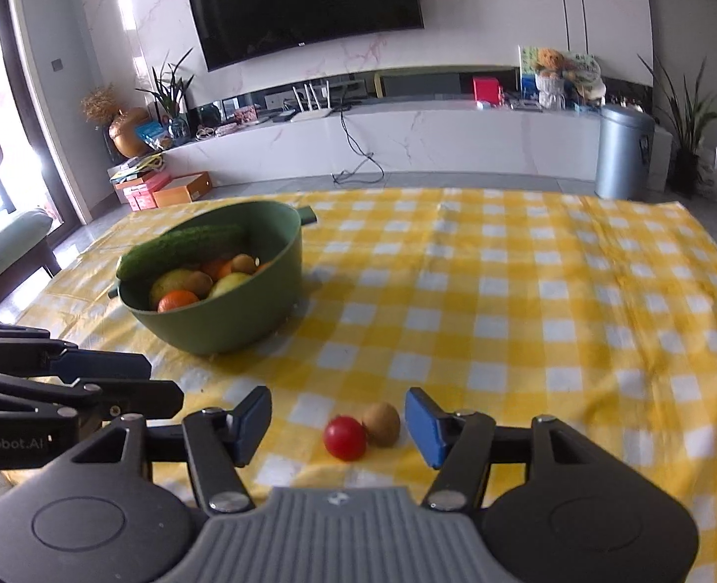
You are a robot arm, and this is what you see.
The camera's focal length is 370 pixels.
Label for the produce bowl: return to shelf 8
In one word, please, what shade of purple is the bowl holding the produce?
Green

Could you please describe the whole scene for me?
A dark gripper reaches over a table with a yellow and white checked cloth, where a small red round item and a small brown one sit close together. A green bowl of produce stands to the left. Behind the table, a long white ledge holds assorted items beneath a dark wall-mounted screen.

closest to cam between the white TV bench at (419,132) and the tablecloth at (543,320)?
tablecloth

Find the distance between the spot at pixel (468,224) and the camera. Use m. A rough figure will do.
0.46

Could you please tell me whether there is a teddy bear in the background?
Yes, there is.

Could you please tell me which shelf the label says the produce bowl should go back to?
The label says it should go back to shelf 8.

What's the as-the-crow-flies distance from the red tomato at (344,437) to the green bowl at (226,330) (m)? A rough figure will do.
0.14

